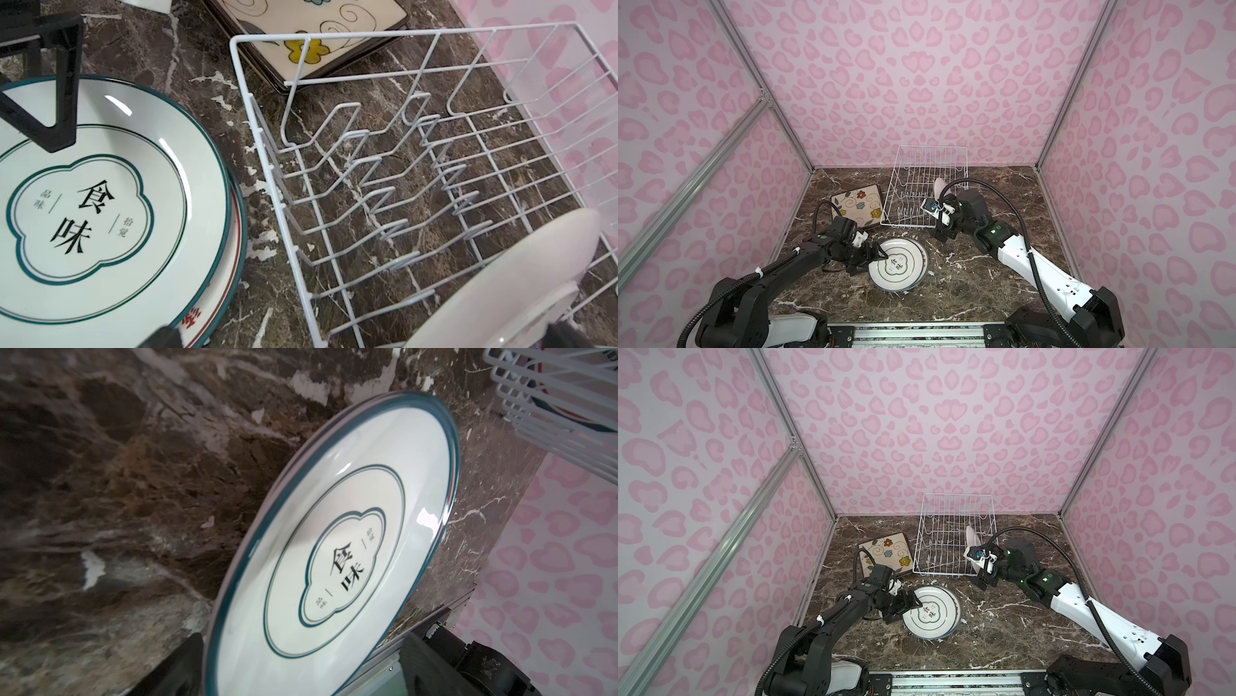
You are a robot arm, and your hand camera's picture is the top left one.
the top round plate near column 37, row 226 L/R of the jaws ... Left
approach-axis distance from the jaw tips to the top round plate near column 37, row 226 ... 0.139 metres
